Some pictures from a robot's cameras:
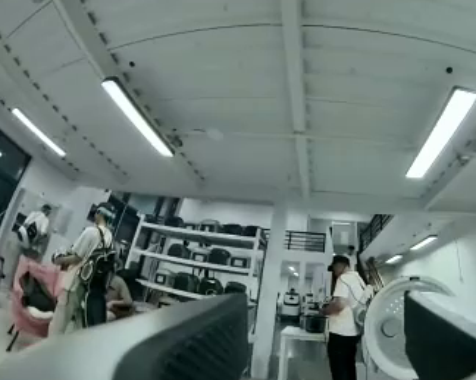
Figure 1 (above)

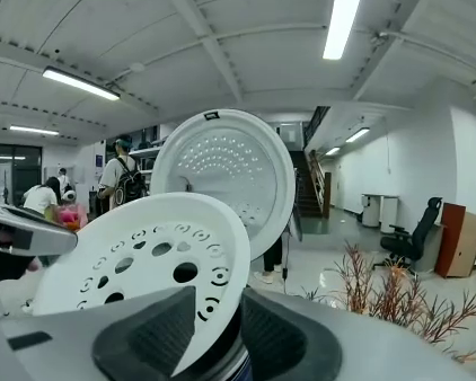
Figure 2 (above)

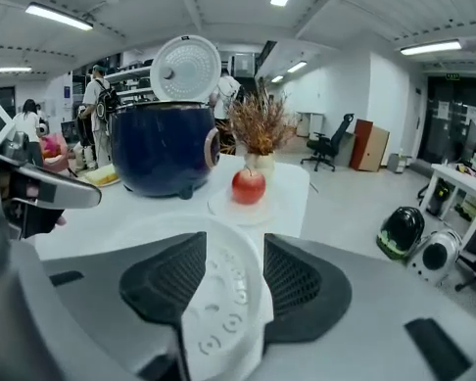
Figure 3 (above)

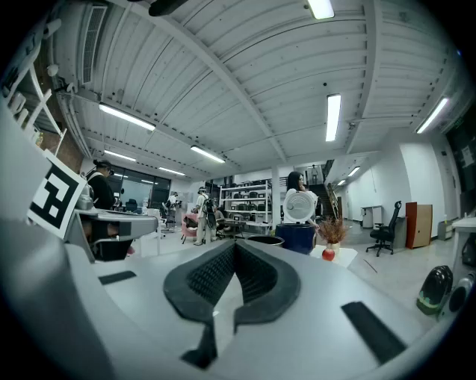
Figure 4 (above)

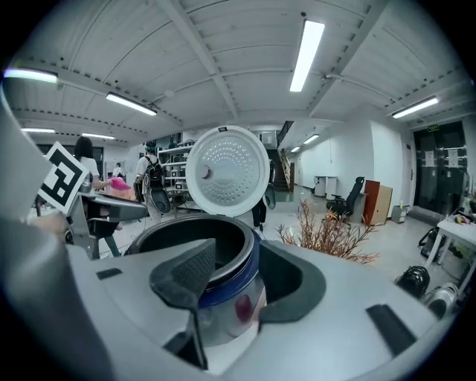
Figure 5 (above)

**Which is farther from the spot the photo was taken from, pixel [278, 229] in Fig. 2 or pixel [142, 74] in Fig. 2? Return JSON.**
{"result": "pixel [142, 74] in Fig. 2"}

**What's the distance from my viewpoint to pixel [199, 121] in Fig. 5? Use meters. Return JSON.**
{"result_m": 3.11}

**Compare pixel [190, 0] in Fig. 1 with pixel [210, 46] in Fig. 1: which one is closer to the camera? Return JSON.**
{"result": "pixel [190, 0] in Fig. 1"}

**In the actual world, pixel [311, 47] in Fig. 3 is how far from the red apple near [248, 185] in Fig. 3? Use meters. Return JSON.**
{"result_m": 4.62}

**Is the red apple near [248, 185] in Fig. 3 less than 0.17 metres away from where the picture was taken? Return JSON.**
{"result": false}

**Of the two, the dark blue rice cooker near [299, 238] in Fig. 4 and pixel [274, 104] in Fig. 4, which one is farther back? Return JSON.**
{"result": "pixel [274, 104] in Fig. 4"}

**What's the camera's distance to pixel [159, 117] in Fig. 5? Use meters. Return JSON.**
{"result_m": 2.45}

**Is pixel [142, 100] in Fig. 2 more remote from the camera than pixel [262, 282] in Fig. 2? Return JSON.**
{"result": true}

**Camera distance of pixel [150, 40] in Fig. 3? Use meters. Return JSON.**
{"result_m": 1.89}

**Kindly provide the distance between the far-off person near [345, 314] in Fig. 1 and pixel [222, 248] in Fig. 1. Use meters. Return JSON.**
{"result_m": 1.94}

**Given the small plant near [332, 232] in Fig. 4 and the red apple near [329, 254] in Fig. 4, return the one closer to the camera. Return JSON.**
{"result": "red apple"}

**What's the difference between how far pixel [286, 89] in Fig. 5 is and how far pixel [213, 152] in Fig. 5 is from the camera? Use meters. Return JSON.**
{"result_m": 1.48}

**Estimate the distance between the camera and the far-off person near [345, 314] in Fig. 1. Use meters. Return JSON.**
{"result_m": 1.75}

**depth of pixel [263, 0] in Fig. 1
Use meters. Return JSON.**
{"result_m": 1.32}

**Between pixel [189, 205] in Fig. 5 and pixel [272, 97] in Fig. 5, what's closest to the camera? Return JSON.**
{"result": "pixel [272, 97] in Fig. 5"}

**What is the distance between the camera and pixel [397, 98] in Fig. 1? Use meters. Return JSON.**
{"result_m": 1.56}

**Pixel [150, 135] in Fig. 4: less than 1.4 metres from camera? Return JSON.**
{"result": false}

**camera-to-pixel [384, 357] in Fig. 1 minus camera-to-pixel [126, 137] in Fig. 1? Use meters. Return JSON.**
{"result_m": -3.14}

